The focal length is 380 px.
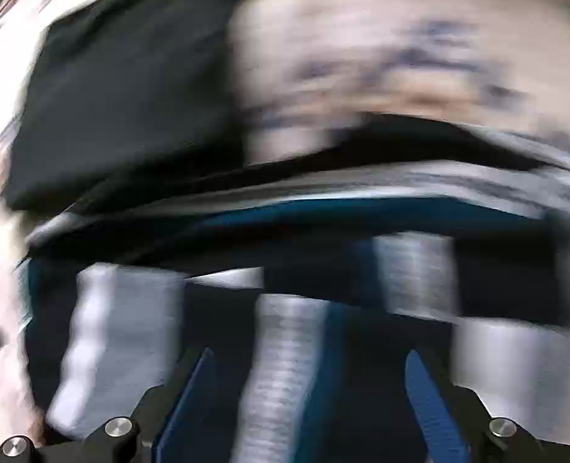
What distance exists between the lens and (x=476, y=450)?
0.208 feet

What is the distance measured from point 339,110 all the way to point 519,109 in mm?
120

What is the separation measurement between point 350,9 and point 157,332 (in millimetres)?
277

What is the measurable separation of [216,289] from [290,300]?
5.2 cm

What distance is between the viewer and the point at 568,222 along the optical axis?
0.550ft

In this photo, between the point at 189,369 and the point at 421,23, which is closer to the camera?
the point at 189,369

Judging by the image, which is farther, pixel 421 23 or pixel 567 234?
pixel 421 23

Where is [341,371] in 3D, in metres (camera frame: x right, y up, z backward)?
(0.031, -0.078, -0.201)

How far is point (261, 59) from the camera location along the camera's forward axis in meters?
0.27

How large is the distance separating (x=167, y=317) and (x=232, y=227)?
0.08 m

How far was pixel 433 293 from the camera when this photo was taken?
0.19 metres

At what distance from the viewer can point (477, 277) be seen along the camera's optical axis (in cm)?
18.2

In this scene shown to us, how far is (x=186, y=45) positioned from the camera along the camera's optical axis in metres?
0.27

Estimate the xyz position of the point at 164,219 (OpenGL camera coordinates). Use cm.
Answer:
(-8.9, 0.9, -27.0)

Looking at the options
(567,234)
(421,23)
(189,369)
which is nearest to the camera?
(189,369)

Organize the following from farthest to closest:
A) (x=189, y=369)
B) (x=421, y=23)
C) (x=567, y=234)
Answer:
(x=421, y=23) → (x=567, y=234) → (x=189, y=369)

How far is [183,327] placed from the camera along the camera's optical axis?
24.2 cm

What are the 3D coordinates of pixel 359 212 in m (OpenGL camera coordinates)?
(0.044, 0.011, -0.221)

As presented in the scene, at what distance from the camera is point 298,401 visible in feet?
0.68

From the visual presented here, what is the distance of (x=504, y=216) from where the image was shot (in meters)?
0.18

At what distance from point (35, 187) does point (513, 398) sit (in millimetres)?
431

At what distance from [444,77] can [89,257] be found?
30.3cm

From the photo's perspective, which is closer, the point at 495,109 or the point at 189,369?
the point at 189,369
